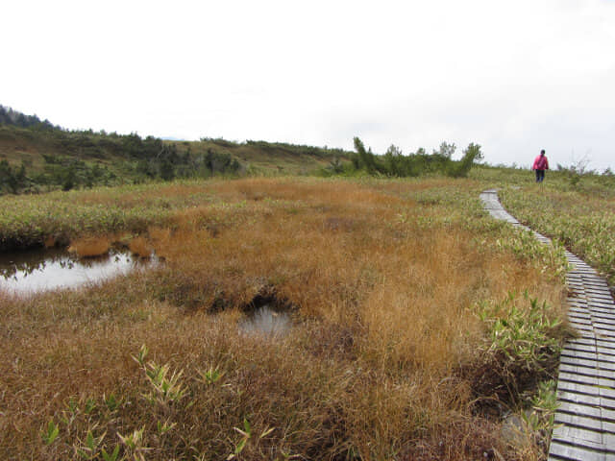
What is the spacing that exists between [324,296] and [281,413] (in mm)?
2714

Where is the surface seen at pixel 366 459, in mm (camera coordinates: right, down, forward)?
(405, 1573, 2330)

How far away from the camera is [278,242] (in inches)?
299

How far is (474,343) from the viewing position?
11.3 feet

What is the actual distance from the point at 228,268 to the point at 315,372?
3.63 metres

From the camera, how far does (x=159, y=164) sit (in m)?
21.8

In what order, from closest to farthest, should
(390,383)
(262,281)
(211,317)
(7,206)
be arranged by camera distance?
(390,383) → (211,317) → (262,281) → (7,206)

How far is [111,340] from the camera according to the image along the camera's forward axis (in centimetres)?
311

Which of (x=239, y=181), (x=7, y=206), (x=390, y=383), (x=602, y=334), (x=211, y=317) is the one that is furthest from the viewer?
(x=239, y=181)

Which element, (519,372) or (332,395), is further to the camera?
(519,372)

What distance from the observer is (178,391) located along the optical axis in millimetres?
2014

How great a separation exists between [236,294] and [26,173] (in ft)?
70.3

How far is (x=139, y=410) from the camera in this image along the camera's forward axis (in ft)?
7.28

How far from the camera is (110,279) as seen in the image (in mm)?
5828

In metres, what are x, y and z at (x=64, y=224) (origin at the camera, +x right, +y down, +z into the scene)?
(-6.54, -0.17, 9.15)

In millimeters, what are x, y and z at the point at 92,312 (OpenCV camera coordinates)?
(-2819, 1078, 4457)

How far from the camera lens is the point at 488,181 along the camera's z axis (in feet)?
65.7

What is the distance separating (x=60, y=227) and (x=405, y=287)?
29.5 ft

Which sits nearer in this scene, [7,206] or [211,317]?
[211,317]

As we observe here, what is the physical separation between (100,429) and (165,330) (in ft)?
4.78

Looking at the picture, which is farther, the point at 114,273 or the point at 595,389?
the point at 114,273

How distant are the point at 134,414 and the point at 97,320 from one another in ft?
7.80

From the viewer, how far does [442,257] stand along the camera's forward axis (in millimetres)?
5938
